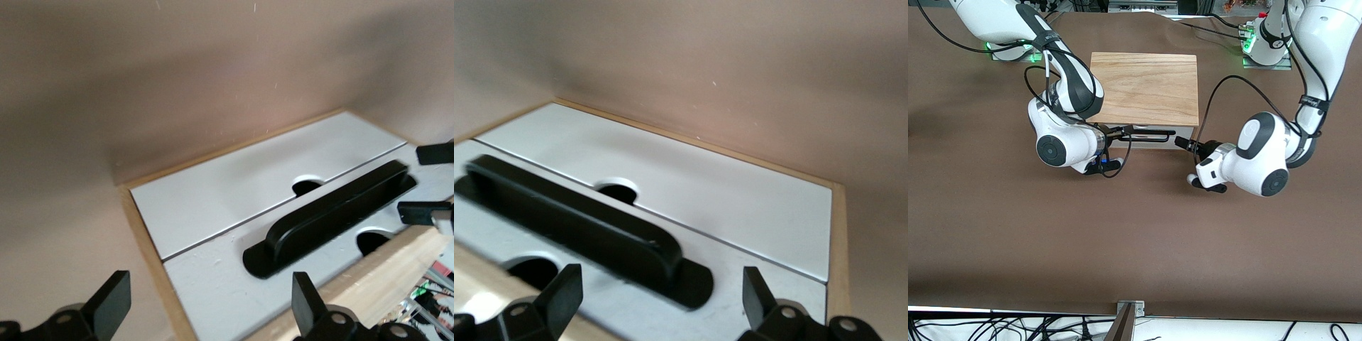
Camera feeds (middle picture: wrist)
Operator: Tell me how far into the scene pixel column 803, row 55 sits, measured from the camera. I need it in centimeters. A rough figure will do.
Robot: 20 centimeters
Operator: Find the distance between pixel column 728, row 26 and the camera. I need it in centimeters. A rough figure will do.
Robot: 22 centimeters
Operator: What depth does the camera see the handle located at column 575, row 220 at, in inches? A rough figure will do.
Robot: 7 inches
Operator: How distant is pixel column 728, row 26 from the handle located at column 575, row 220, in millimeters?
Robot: 184 millimeters
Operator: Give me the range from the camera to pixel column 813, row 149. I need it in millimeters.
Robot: 239 millimeters
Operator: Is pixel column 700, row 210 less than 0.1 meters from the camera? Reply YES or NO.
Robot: NO
